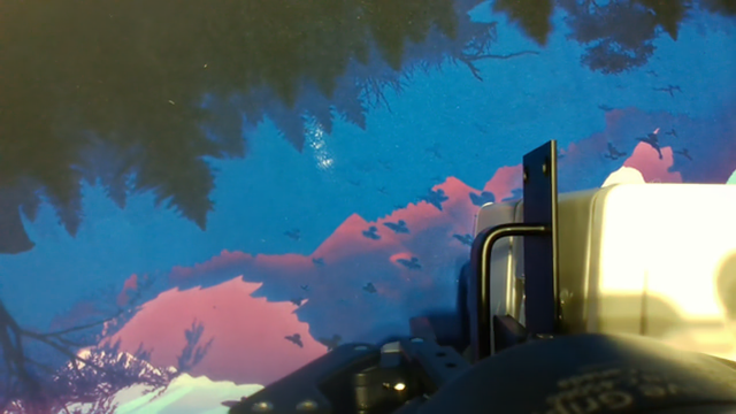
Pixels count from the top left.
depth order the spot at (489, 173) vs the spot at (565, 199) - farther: The spot at (489, 173)
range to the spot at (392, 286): 37.5 centimetres
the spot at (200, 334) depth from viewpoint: 36.9 centimetres
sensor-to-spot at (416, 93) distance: 37.9 centimetres
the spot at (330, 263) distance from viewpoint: 37.4 centimetres
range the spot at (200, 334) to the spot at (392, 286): 14.0 centimetres
